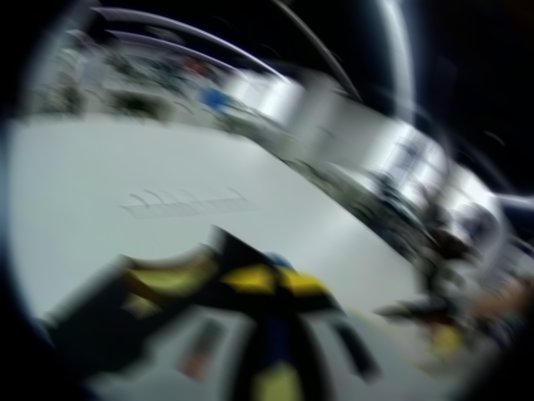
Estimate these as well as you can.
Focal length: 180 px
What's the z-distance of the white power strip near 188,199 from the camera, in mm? ~322 millimetres
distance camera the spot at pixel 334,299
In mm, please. ~255 millimetres
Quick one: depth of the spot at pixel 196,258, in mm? ~212 millimetres
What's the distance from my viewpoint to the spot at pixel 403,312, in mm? ~196 millimetres
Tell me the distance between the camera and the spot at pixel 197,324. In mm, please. ~49 millimetres
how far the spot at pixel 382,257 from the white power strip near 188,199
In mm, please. ~586 millimetres
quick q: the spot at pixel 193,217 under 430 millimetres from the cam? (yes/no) yes
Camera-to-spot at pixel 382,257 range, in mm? ~477 millimetres
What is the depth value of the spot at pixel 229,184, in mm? ~454 millimetres
